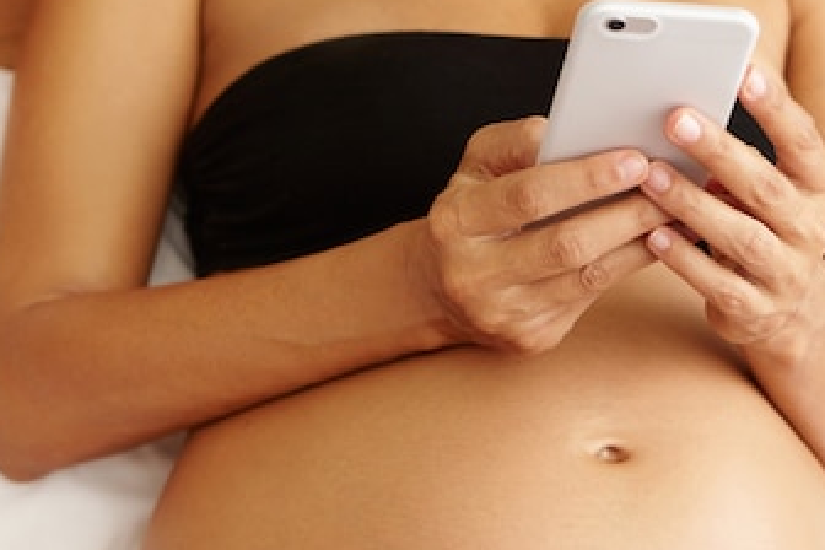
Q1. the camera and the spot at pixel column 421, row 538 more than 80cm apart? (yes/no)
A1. yes

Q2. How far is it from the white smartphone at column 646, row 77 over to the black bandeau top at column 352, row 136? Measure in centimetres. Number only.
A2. 25.4

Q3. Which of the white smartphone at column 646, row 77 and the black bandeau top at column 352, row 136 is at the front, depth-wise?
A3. white smartphone

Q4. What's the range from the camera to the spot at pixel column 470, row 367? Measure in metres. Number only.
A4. 1.386

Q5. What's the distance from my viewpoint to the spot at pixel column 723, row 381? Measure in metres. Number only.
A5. 1.420

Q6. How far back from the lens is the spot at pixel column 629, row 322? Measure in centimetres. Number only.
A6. 143.2

